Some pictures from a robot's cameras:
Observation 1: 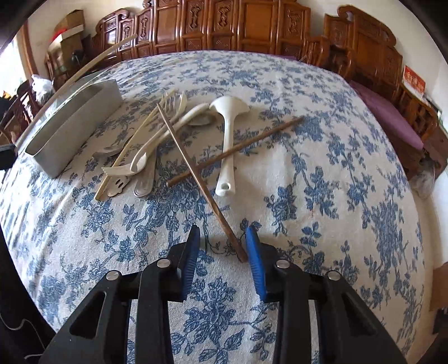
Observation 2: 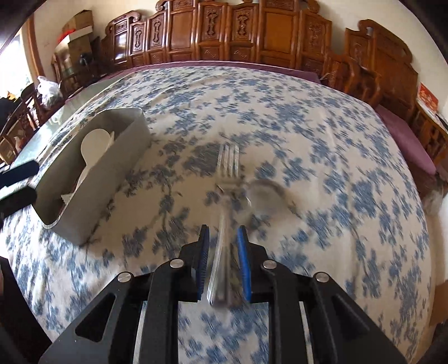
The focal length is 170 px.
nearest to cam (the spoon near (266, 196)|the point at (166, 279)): the point at (166, 279)
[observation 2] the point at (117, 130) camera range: 25.9 centimeters
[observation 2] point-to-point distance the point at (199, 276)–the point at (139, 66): 168.6 centimeters
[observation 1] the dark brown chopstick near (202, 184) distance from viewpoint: 15.3 centimeters
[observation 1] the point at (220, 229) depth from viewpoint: 13.2 centimeters
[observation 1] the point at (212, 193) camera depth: 15.1 centimeters
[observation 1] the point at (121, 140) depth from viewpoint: 20.0 centimeters
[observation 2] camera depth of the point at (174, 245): 15.8 centimeters
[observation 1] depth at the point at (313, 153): 18.0 centimeters
